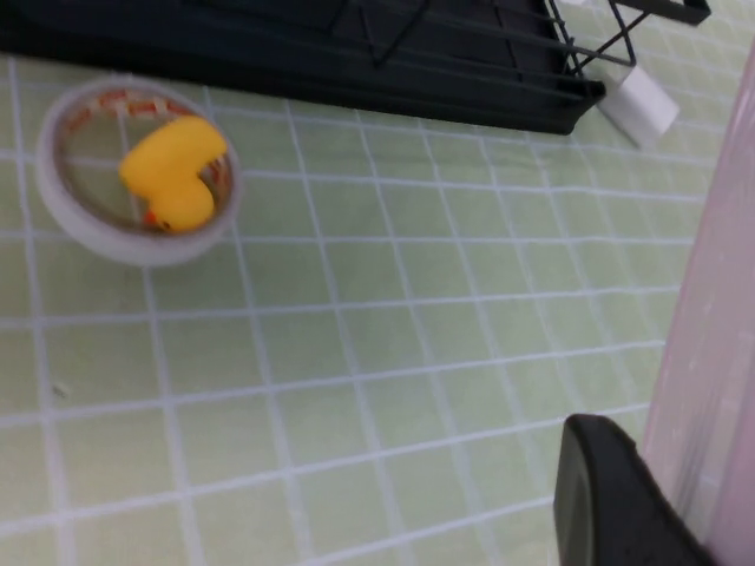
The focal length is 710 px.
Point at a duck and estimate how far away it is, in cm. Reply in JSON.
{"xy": [171, 171], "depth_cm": 32.9}
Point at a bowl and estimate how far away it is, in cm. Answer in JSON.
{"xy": [71, 212], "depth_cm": 31.6}
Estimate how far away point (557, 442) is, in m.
0.405
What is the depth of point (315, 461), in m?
0.334
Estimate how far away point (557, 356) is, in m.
0.436
